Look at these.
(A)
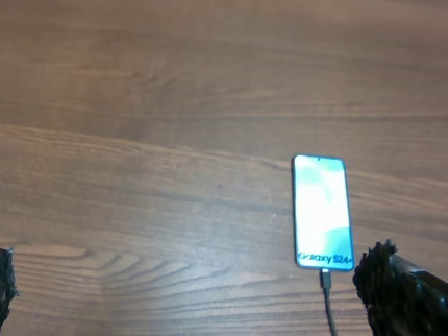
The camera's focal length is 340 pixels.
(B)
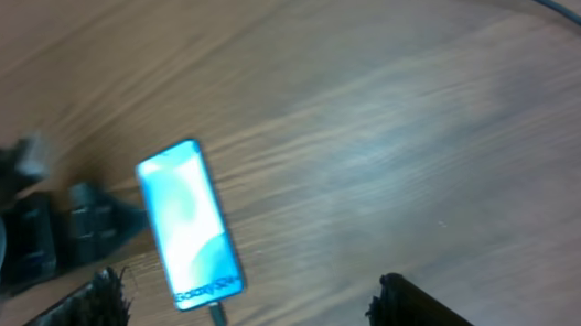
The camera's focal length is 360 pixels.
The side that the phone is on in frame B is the left.
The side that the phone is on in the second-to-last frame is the right.
